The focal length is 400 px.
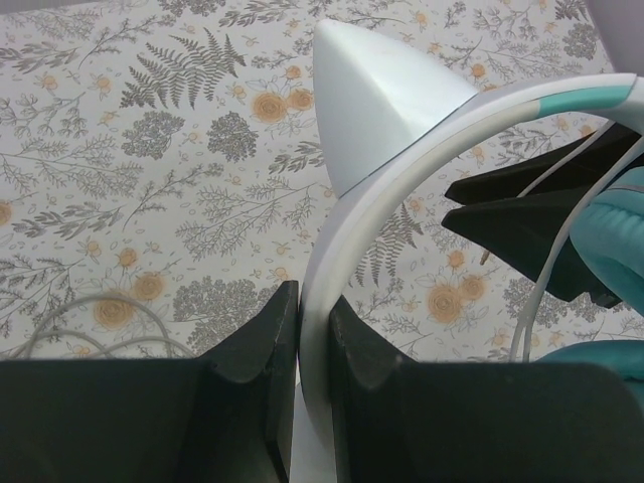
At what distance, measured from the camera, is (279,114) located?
478 mm

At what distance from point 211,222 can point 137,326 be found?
13.4 cm

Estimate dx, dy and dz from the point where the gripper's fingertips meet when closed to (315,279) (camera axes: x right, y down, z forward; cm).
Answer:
(0.2, -0.8, -3.5)

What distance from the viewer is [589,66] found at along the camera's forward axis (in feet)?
1.836

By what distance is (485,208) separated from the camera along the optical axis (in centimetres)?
21.0

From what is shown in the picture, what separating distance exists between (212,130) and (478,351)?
15.94 inches

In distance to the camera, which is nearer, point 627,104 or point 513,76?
point 627,104

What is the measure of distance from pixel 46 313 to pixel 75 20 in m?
0.344

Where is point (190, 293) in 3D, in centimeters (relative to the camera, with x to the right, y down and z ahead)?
(-13.3, 5.2, 42.5)

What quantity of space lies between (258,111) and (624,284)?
0.417 m

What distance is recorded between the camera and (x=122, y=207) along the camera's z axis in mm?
431

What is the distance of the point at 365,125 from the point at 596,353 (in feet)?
0.442

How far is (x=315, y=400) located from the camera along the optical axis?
12.5 cm

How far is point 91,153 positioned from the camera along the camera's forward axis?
1.436 feet

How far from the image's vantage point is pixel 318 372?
12.1 centimetres

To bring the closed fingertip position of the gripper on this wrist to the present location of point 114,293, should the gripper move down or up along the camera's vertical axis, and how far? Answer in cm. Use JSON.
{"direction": "down", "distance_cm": 3.3}

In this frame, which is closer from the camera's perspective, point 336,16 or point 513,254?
point 513,254

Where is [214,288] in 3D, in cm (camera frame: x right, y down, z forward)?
(-10.8, 4.7, 42.9)

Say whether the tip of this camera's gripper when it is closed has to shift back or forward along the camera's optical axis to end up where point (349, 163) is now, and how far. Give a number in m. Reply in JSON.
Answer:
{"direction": "back", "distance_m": 0.037}

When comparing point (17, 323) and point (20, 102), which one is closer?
point (17, 323)

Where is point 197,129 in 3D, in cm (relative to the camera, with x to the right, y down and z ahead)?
(-13.6, -13.6, 46.0)

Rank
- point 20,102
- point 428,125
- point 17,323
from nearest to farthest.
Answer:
point 428,125 < point 17,323 < point 20,102

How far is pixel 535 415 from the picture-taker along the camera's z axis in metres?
0.031

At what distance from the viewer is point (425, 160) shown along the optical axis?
0.102 metres

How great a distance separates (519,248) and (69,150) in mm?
456

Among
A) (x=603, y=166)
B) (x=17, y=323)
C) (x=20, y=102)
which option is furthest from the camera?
(x=20, y=102)

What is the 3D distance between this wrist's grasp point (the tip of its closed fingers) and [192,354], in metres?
0.308
